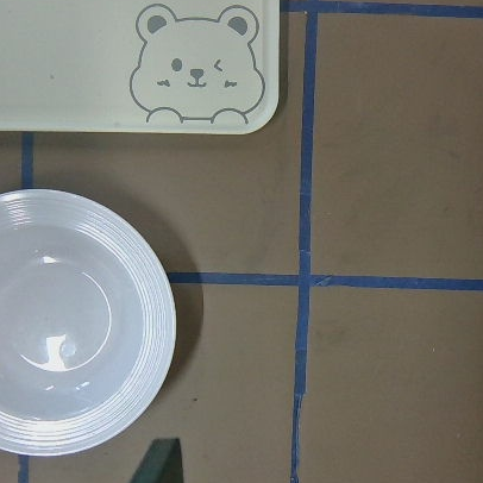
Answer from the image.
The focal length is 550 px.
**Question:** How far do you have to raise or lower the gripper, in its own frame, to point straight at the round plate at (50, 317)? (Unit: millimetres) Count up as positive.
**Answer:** -32

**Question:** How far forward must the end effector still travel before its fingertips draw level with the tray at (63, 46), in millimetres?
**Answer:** 333

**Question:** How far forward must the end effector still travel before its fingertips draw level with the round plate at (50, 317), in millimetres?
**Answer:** 323

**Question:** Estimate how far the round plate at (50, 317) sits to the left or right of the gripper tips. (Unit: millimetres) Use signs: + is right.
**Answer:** -238

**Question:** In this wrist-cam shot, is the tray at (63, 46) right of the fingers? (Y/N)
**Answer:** N

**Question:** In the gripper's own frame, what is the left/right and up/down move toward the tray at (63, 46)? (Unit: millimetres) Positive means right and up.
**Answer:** -222, 202

